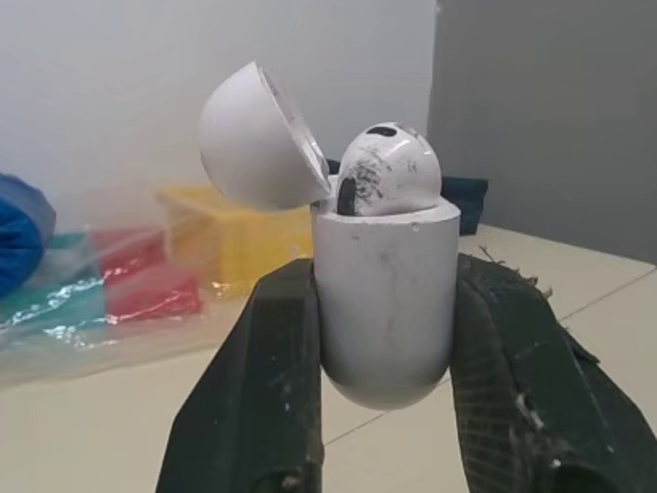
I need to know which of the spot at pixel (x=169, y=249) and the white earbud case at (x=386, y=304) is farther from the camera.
Probably the spot at pixel (x=169, y=249).
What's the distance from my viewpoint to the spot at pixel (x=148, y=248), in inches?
Roughly 23.5 inches.
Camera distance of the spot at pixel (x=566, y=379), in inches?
Approximately 2.6 inches.
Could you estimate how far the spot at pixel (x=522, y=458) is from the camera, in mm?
Somewhere near 62 millimetres.
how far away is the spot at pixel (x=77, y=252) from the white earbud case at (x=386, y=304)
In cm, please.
Best guess: 53.9 centimetres.
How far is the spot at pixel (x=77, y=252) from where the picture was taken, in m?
Roughly 0.566 metres.
